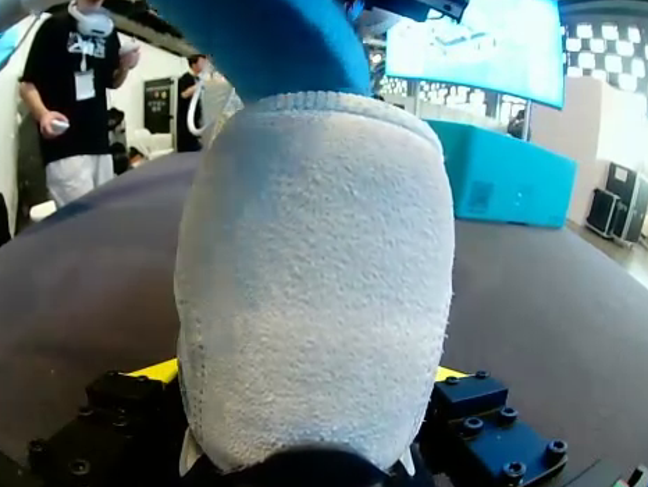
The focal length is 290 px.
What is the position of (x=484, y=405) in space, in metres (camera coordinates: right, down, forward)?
(0.048, 0.046, 0.066)

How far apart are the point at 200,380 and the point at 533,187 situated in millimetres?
534

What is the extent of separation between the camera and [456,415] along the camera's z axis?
0.065 meters

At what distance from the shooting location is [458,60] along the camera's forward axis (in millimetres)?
1213

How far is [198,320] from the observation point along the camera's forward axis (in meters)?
0.057

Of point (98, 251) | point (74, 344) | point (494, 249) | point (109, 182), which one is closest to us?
point (74, 344)

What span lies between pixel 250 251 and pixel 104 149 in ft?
4.056

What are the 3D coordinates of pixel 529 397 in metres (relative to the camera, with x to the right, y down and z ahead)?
(0.124, 0.089, 0.124)

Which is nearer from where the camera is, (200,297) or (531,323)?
(200,297)

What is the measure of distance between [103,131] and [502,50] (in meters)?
1.864

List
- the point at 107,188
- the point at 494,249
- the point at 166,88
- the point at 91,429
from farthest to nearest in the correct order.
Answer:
the point at 166,88, the point at 107,188, the point at 494,249, the point at 91,429

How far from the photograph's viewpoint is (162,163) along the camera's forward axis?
26.52 inches

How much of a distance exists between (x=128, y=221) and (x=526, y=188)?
594mm

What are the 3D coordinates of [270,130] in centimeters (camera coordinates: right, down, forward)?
(-1.1, -2.5, 5.9)

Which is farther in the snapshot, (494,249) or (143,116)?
(143,116)

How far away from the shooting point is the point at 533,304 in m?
0.215

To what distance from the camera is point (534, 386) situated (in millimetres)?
131

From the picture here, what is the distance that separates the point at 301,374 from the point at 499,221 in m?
0.477

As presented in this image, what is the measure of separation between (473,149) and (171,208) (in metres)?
0.427

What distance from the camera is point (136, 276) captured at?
20.3 cm

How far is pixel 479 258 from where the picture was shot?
0.955ft

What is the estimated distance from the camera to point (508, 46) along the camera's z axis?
1012 millimetres

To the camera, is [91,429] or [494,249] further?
[494,249]
